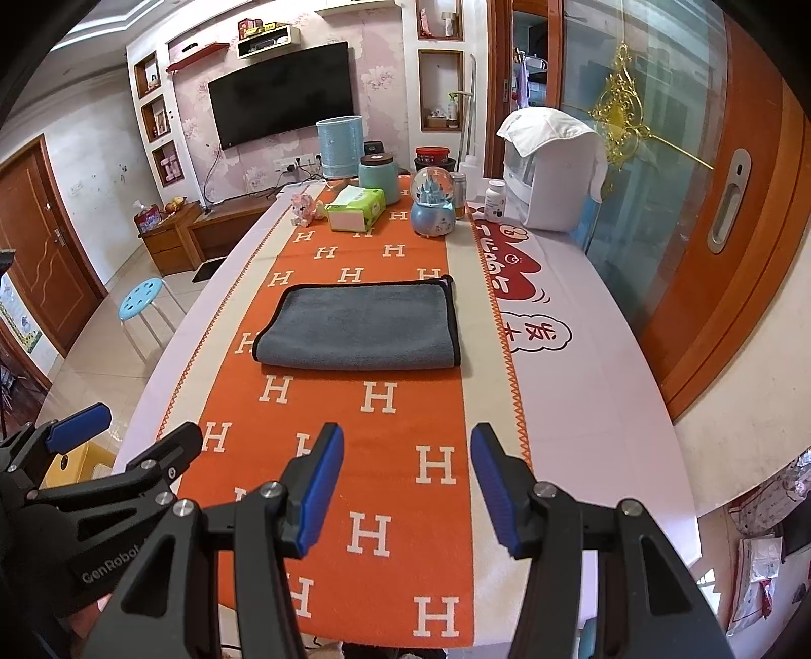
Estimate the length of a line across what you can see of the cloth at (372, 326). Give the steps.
Physical size ≈ 30.1 cm
Opposite edges: (259, 333), (455, 321)
Size in pixels = √((455 - 259)² + (333 - 321)²) = 196 px
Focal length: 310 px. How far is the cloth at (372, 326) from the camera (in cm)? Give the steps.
Distance from the camera = focal length · physical size / size in pixels = 310 · 30.1 / 196 = 47.6 cm
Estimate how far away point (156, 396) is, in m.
0.401
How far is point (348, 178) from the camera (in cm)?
81.2
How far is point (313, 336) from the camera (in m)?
0.454
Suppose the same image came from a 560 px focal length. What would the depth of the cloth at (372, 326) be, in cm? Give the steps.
Distance from the camera = focal length · physical size / size in pixels = 560 · 30.1 / 196 = 86.0 cm
